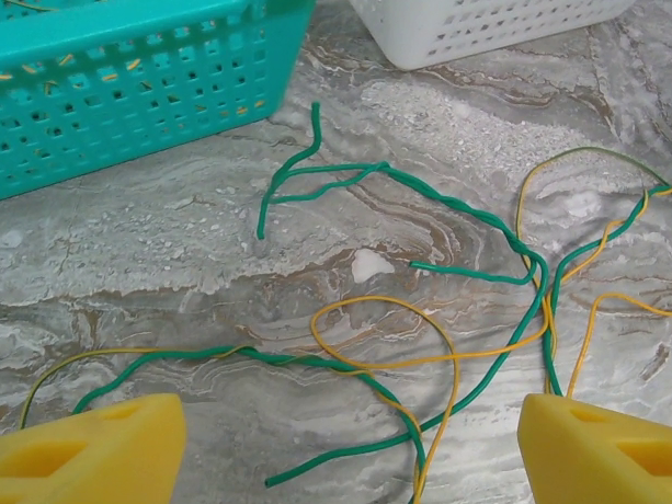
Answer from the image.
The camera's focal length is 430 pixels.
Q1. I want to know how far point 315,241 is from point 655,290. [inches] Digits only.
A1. 7

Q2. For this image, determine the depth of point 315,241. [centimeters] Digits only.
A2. 22

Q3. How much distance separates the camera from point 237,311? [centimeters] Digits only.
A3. 20

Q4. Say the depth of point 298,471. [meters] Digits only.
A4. 0.17

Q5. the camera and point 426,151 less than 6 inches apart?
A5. No

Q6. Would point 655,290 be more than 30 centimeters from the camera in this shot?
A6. No

